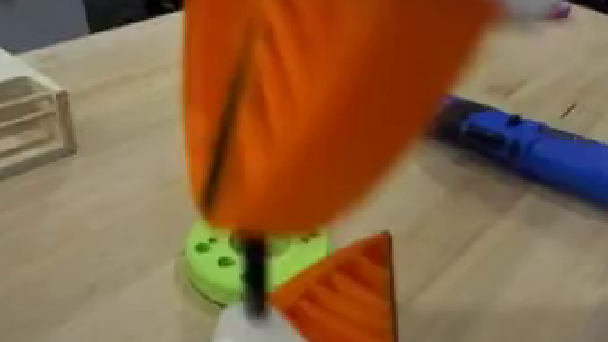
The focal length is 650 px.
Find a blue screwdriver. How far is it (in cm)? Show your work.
Position in the image: (563, 161)
Opposite edges: (547, 184), (567, 133)
Size in the image = √((567 − 547)² + (184 − 133)²) = 55 px
Physical size ≈ 4.3 cm
Distance = focal length × physical size / size in the image = 650 × 4.3 / 55 = 50.8 cm
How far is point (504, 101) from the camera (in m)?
0.66
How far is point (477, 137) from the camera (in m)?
0.54
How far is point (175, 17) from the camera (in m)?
0.71
